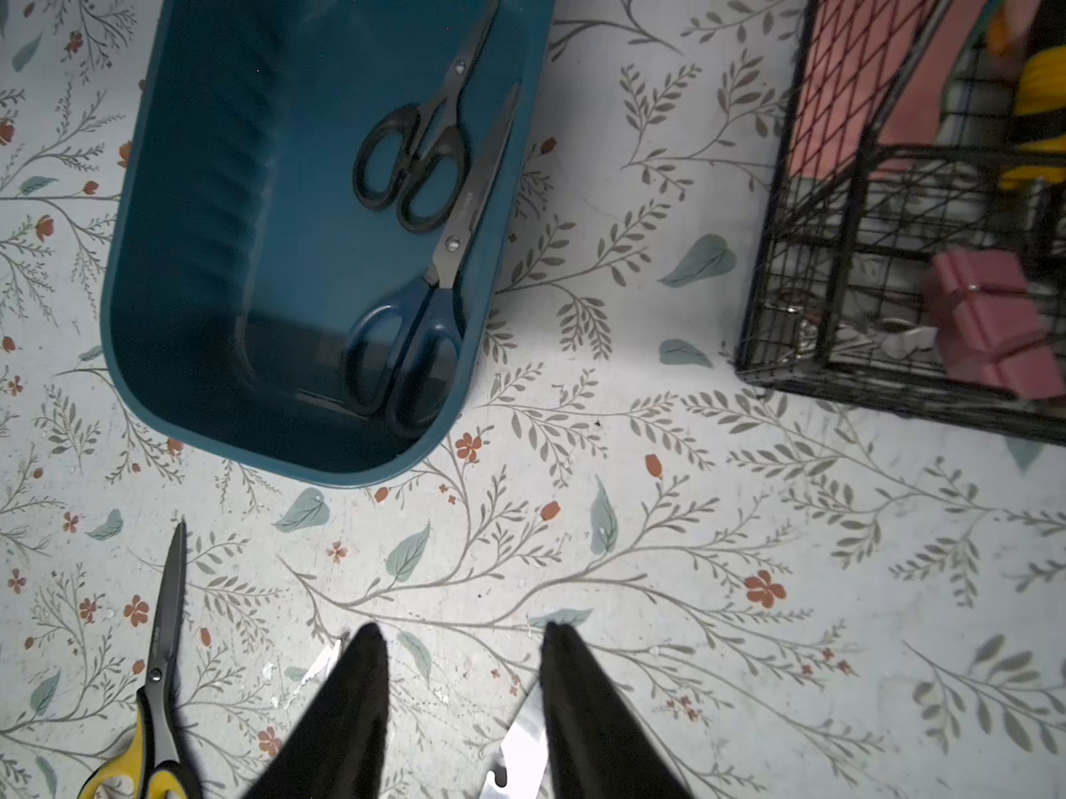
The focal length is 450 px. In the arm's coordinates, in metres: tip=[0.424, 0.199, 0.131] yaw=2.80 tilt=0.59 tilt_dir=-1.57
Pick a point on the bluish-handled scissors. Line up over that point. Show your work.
Bluish-handled scissors: at (420, 303)
Where the gripper would land: (530, 530)
Offset right in the picture ≈ -0.052 m
Offset up in the picture ≈ 0.102 m
Picture right, in the arm's axes = (cos(yaw), sin(yaw)) = (cos(2.80), sin(2.80)) = (-0.942, 0.335)
Picture up, in the arm's axes = (-sin(yaw), cos(yaw)) = (-0.335, -0.942)
Move = offset right × picture right + offset up × picture up = -0.052 × (-0.942, 0.335) + 0.102 × (-0.335, -0.942) = (0.015, -0.114) m
Goal = tip + move = (0.424, 0.199) + (0.015, -0.114) = (0.439, 0.085) m
Length of the move = √(0.015² + (-0.114)²) = 0.115 m
Already lined up (within 0.02 m)? 0.115 ≥ 0.02, so no
